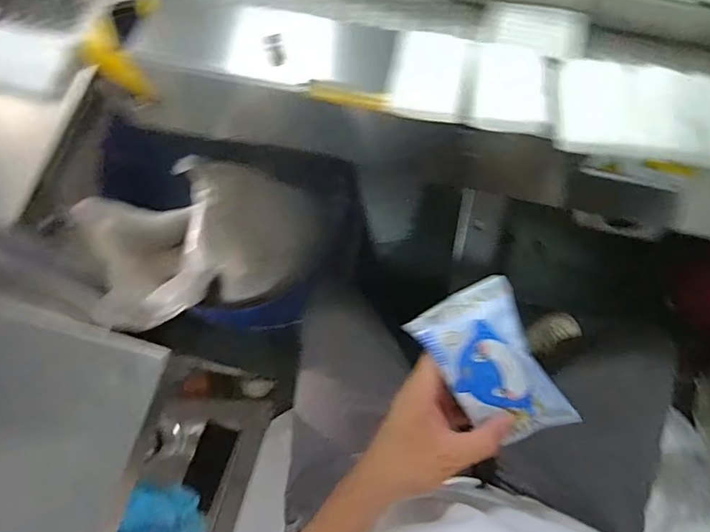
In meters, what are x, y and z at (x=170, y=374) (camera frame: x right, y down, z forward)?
(-0.348, 0.207, 0.949)

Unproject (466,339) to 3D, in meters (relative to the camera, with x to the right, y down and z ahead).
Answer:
(0.090, 0.059, 0.389)

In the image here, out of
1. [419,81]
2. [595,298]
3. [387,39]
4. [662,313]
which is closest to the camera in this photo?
[419,81]

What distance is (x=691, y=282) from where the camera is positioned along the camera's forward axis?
3.517ft

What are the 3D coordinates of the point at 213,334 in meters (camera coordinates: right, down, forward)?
(-0.326, 0.157, 1.149)

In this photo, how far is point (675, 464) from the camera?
3.947 ft

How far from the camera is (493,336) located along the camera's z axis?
38.1cm

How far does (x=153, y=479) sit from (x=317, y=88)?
0.77 m

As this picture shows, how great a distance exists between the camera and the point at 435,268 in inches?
48.54

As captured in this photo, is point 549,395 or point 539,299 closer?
point 549,395

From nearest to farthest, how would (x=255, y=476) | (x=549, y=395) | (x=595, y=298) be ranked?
1. (x=549, y=395)
2. (x=255, y=476)
3. (x=595, y=298)

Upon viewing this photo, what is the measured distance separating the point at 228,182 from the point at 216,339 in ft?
1.42

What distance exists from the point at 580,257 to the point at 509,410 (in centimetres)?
101.9

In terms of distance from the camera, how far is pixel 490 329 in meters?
0.38

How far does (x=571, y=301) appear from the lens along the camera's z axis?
4.415ft

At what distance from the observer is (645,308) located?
3.923 feet

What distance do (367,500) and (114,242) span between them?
0.73 metres

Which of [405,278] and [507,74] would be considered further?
[405,278]

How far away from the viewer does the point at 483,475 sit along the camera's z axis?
1.963 ft

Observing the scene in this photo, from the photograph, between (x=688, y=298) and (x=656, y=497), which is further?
(x=656, y=497)

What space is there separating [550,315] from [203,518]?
85.8cm

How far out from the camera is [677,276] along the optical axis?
1.10 metres

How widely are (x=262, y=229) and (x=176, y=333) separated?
1.149ft
